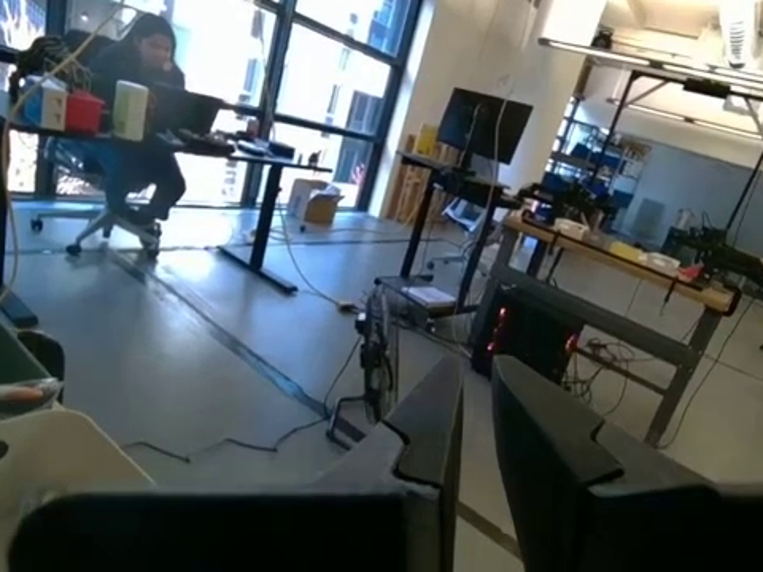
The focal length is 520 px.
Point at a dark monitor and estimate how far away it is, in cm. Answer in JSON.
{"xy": [468, 124], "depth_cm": 308.7}
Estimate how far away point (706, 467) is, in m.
2.645
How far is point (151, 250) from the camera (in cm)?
307.8
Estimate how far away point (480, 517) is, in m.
1.774
